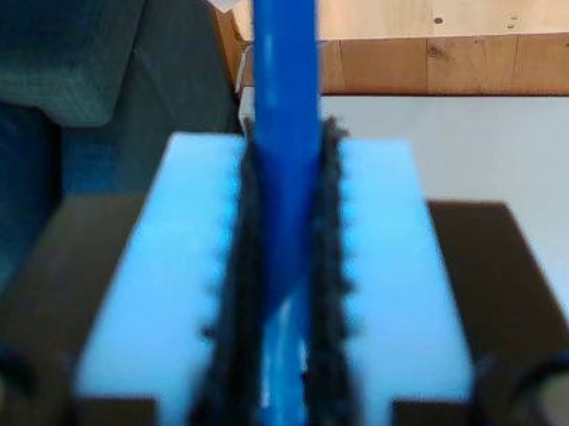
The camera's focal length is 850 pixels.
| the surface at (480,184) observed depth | 1900 millimeters |
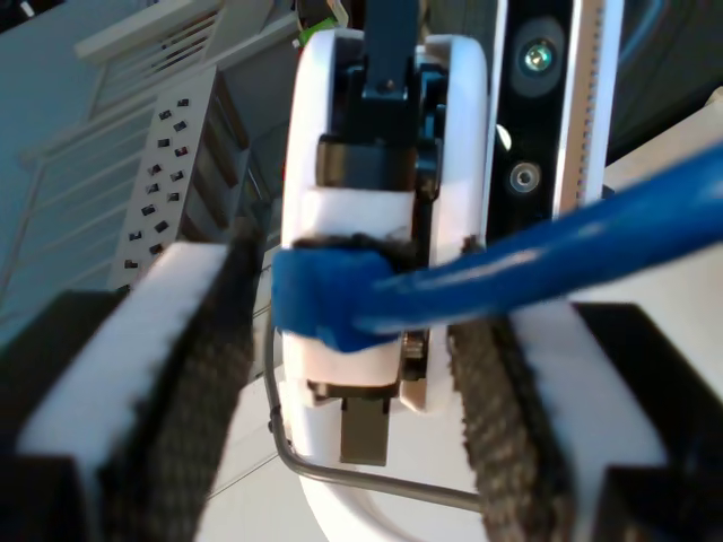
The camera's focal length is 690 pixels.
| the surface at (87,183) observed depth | 3142 millimeters |
